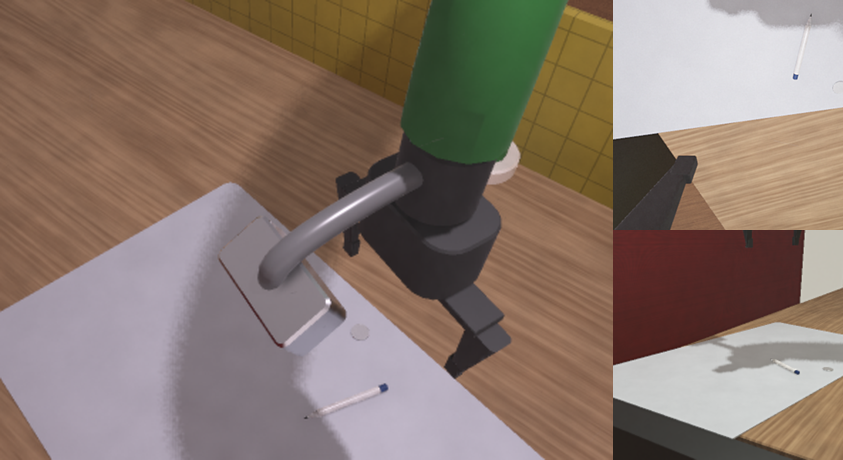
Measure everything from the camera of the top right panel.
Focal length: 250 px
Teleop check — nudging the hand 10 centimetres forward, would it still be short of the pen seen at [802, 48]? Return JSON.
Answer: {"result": true}
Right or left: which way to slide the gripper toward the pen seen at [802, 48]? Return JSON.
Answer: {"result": "right"}
